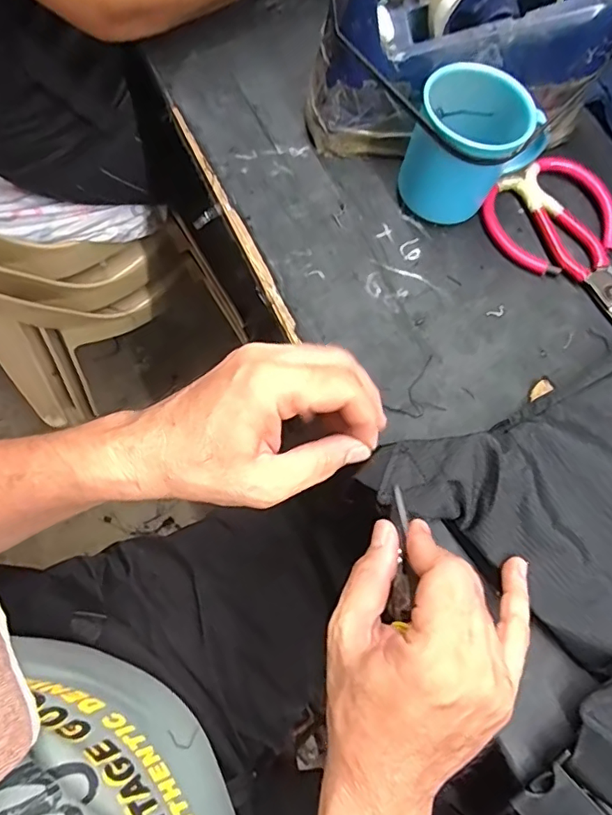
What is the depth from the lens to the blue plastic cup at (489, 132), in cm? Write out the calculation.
Opposite edges: (458, 62), (458, 224)
Physical size across the view: about 11.8 cm
Size in pixels = 224 - 62 = 162 px
Focal length: about 530 px
Distance from the camera = focal length * physical size / size in pixels = 530 * 11.8 / 162 = 38.6 cm
